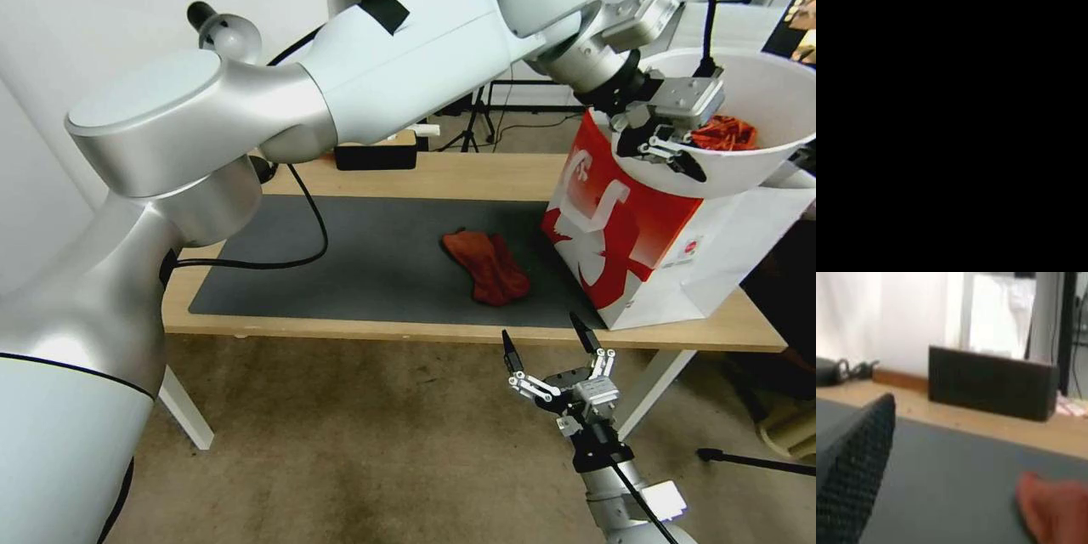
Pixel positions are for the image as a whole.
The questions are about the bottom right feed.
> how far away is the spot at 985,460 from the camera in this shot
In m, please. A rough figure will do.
about 0.58 metres
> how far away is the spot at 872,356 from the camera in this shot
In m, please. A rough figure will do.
about 1.04 metres
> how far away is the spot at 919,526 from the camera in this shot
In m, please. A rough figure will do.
about 0.41 metres
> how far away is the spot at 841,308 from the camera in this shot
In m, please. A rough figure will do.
about 1.07 metres
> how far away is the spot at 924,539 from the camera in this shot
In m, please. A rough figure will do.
about 0.39 metres
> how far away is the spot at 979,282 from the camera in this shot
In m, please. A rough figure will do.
about 0.88 metres
